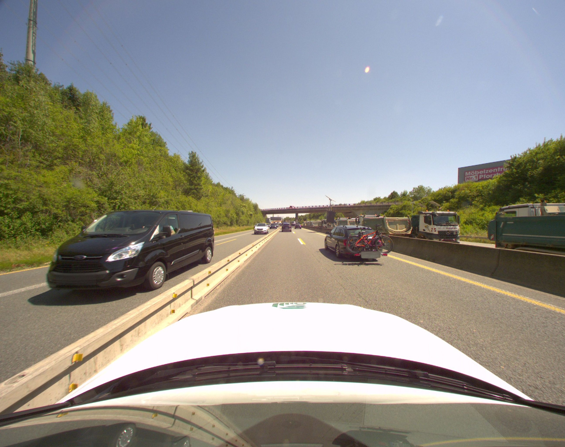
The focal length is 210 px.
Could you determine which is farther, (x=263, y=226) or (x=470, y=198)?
(x=470, y=198)

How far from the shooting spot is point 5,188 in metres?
9.05

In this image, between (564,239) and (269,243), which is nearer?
(564,239)

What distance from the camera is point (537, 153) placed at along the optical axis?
3180 cm

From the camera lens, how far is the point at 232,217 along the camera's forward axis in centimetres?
4895

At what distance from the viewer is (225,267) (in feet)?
20.4

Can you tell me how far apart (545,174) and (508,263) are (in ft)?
129

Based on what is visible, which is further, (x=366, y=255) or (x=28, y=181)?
(x=28, y=181)

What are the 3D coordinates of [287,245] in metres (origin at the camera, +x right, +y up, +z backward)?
(0.08, -1.59, -14.41)

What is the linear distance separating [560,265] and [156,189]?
28.3 m

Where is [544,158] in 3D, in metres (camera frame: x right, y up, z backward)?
(38.19, 9.26, -31.25)

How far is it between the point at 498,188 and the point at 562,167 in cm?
755

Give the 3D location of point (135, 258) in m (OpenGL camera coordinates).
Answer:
(-3.82, -0.90, -5.37)

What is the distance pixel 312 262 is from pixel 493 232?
9063 millimetres

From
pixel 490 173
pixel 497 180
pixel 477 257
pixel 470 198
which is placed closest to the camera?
pixel 477 257

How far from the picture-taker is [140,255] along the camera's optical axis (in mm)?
5199

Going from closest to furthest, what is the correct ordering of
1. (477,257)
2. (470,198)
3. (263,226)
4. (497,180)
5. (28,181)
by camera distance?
1. (477,257)
2. (28,181)
3. (263,226)
4. (497,180)
5. (470,198)

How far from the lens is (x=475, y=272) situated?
20.9 ft

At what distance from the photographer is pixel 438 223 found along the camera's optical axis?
57.3ft

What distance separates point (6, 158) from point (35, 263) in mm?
7119

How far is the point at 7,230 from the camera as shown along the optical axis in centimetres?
956

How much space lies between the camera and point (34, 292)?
4.81 metres

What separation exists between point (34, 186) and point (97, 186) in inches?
140
